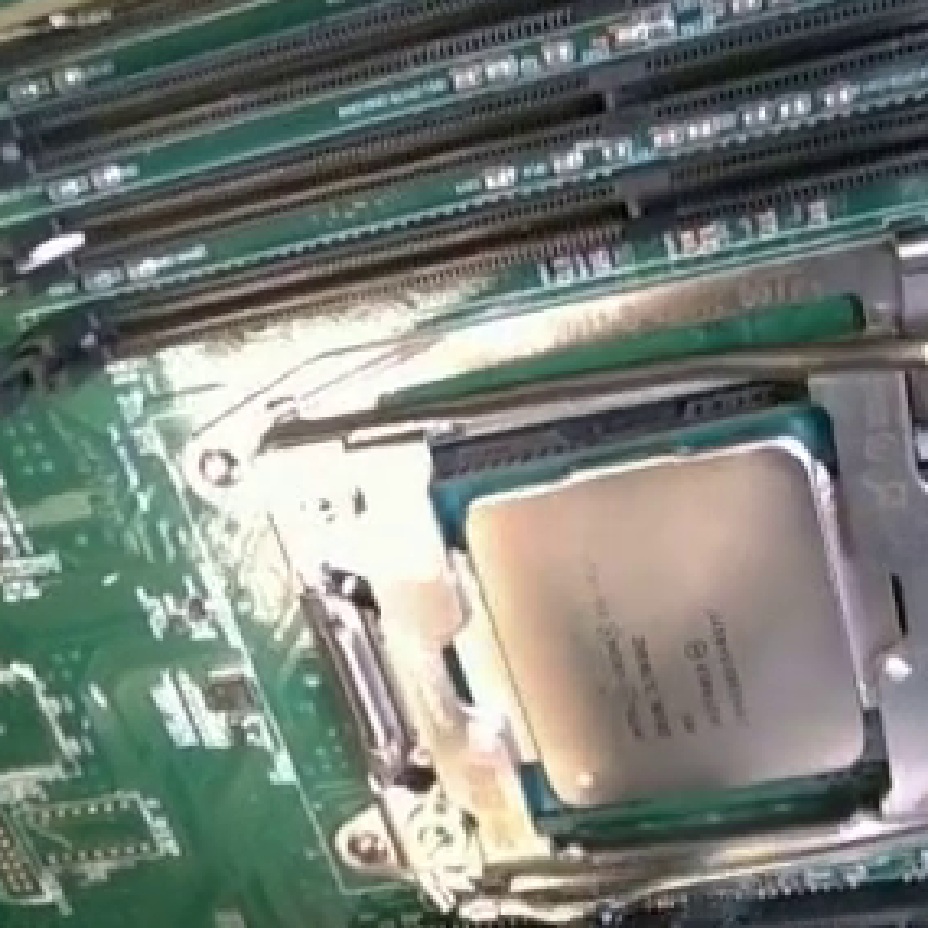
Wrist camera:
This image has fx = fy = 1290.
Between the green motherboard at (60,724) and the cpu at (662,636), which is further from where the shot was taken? the green motherboard
